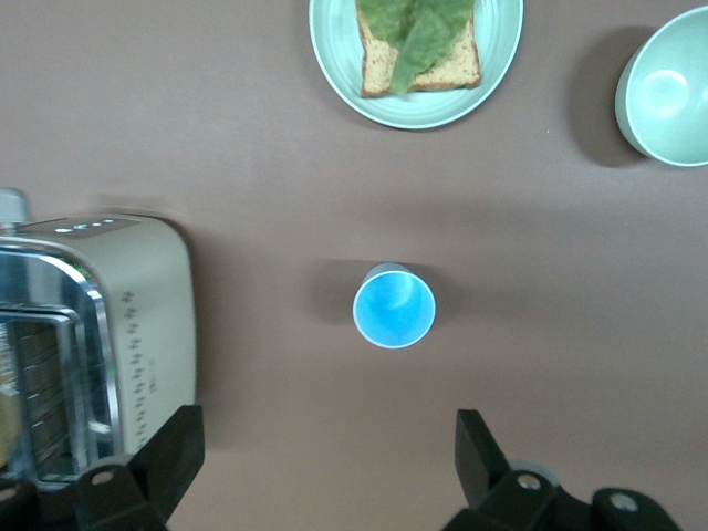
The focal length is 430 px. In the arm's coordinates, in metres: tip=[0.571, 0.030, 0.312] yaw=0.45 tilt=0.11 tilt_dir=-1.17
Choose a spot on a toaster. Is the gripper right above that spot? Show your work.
Toaster: at (100, 343)
Going straight down, the gripper lands at: (349, 269)
Error right in the image ≈ -0.180 m
Error up in the image ≈ -0.018 m
Image right, in the arm's axes = (cos(yaw), sin(yaw)) = (cos(0.45), sin(0.45)) = (0.900, 0.435)
Image up, in the arm's axes = (-sin(yaw), cos(yaw)) = (-0.435, 0.900)
Move = error right × image right + error up × image up = -0.180 × (0.900, 0.435) + (-0.018) × (-0.435, 0.900) = (-0.154, -0.095) m
Goal = tip + move = (0.571, 0.030) + (-0.154, -0.095) = (0.417, -0.065) m
Length of the move = √((-0.154)² + (-0.095)²) = 0.181 m
Lined up (within 0.02 m)? 0.181 ≥ 0.02, so no
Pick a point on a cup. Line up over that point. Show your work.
Cup: at (394, 301)
Going straight down, the gripper lands at: (349, 269)
Error right in the image ≈ 0.050 m
Error up in the image ≈ -0.037 m
Image right, in the arm's axes = (cos(yaw), sin(yaw)) = (cos(0.45), sin(0.45)) = (0.900, 0.435)
Image up, in the arm's axes = (-sin(yaw), cos(yaw)) = (-0.435, 0.900)
Move = error right × image right + error up × image up = 0.050 × (0.900, 0.435) + (-0.037) × (-0.435, 0.900) = (0.061, -0.012) m
Goal = tip + move = (0.571, 0.030) + (0.061, -0.012) = (0.632, 0.018) m
Length of the move = √(0.061² + (-0.012)²) = 0.062 m
Lined up before moving (within 0.02 m)? 0.062 ≥ 0.02, so no
